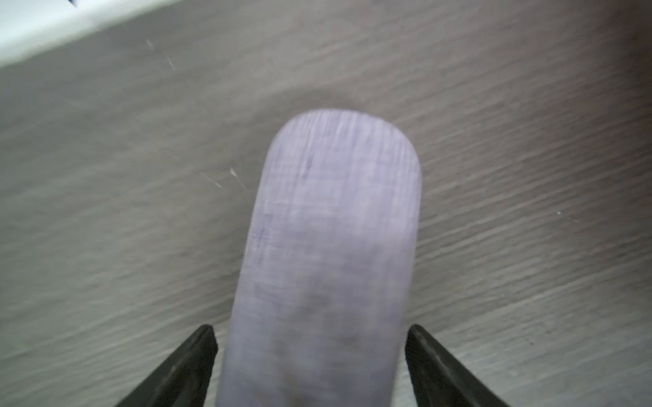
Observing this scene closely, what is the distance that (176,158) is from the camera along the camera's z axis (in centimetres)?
12.3

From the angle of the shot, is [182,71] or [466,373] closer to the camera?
[466,373]

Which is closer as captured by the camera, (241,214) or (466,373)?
(466,373)

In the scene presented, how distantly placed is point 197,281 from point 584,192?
19.4cm

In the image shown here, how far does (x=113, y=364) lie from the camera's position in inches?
4.46

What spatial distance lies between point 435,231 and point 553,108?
8.5 centimetres

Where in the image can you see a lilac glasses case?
(331, 229)

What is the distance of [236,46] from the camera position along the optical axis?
5.07 inches

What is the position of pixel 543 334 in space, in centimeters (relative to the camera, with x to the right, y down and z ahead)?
(10.6, 5.5, 10.4)

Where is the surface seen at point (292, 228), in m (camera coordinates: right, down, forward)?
(-0.008, 0.008, 0.087)

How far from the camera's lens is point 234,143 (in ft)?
0.402

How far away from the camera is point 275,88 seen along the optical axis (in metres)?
0.125

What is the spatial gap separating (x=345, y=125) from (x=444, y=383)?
3.56 inches

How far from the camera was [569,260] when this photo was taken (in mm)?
107

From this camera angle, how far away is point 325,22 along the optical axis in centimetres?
12.8

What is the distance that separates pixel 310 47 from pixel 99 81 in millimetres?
123

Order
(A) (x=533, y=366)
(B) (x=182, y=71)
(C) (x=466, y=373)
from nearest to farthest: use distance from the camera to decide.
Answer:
(C) (x=466, y=373) → (A) (x=533, y=366) → (B) (x=182, y=71)

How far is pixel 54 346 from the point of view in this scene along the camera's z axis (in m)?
0.116
